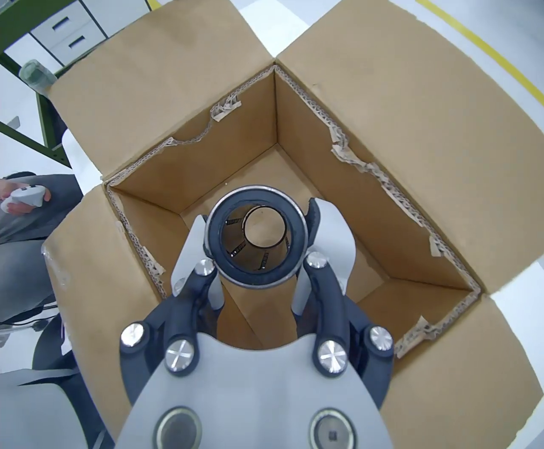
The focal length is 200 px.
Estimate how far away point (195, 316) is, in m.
0.072
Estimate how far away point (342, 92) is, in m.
0.188
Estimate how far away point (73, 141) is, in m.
0.408
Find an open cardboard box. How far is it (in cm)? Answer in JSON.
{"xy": [382, 140], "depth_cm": 17.6}
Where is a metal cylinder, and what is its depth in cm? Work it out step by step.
Position in the image: (254, 277)
Edge pixels: (225, 195), (288, 278)
Size in the image = √((288 − 225)² + (278 − 195)²) = 104 px
Physical size ≈ 4.9 cm
Depth = focal length × physical size ÷ size in the image = 200 × 4.9 ÷ 104 = 9.4 cm
